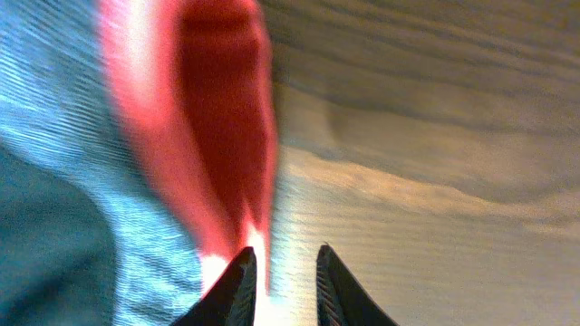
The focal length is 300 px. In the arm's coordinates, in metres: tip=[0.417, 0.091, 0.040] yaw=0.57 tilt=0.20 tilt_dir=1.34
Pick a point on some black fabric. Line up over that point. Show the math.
Black fabric: at (57, 244)
Spot straight below the gripper: (272, 204)
Offset right in the picture: about -0.102 m
Offset up in the picture: about -0.017 m
Picture right, in the arm's axes = (cos(yaw), sin(yaw)) = (cos(0.57), sin(0.57)) = (0.842, 0.540)
Picture up, in the arm's axes = (-sin(yaw), cos(yaw)) = (-0.540, 0.842)
Move = offset right * picture right + offset up * picture up = -0.102 * (0.842, 0.540) + (-0.017) * (-0.540, 0.842) = (-0.077, -0.069) m
Goal = tip + move = (0.417, 0.091) + (-0.077, -0.069) = (0.340, 0.022) m
Length of the move = sqrt((-0.077)^2 + (-0.069)^2) = 0.103 m
Lined up before the move (within 0.02 m)? 0.103 >= 0.02, so no
